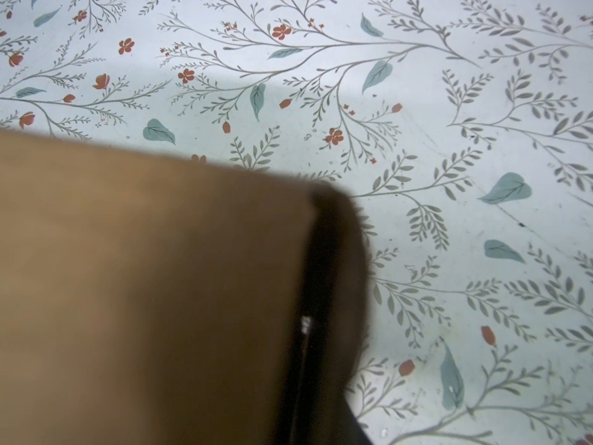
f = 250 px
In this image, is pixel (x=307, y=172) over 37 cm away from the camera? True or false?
False.
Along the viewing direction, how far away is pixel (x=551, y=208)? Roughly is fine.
17 cm.
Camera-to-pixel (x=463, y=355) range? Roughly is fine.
15 cm.
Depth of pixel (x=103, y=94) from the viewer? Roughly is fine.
21 cm.
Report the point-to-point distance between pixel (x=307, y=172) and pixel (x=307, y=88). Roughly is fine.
7 cm.
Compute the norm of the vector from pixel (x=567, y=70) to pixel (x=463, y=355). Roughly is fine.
20 cm.
